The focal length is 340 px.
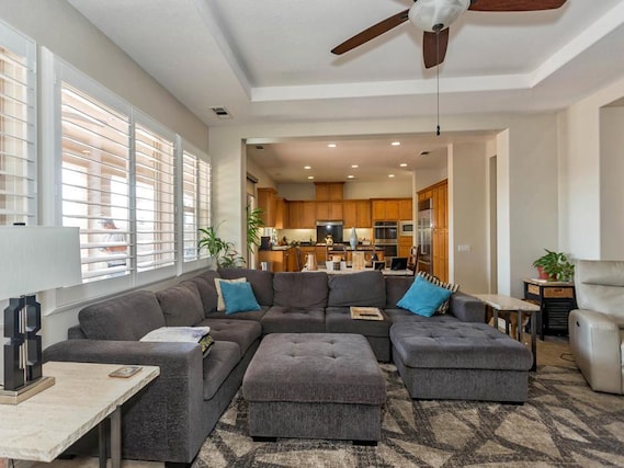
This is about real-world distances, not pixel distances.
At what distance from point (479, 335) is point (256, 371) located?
6.08 ft

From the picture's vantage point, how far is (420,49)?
10.5 feet

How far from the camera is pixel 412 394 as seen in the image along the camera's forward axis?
2632mm

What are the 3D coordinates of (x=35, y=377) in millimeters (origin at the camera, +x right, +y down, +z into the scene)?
(-1174, 609, 1386)

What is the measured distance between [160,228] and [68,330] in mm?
1468

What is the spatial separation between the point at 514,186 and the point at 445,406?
3167 mm

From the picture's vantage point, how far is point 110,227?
253 centimetres

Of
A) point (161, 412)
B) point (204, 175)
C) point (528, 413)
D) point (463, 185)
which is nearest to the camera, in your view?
point (161, 412)

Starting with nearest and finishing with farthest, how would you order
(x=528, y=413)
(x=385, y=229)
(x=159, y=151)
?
(x=528, y=413) → (x=159, y=151) → (x=385, y=229)

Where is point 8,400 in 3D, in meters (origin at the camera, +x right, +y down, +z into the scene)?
(-1.18, 0.65, 1.26)

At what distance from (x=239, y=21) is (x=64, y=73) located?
1342 millimetres

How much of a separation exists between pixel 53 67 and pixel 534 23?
11.7 ft

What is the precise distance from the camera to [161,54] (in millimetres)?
2767

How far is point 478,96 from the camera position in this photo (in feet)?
12.9

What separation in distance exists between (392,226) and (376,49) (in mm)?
7029

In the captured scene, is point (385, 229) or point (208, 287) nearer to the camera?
point (208, 287)

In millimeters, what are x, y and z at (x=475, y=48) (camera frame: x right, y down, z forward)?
(1520, -1731, 3209)

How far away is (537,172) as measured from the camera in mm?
4476

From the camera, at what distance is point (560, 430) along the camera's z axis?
2.25 m

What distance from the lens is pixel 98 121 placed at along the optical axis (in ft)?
7.69

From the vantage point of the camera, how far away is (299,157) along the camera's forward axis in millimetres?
6987

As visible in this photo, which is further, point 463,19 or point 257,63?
point 257,63

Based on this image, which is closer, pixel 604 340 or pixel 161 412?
pixel 161 412
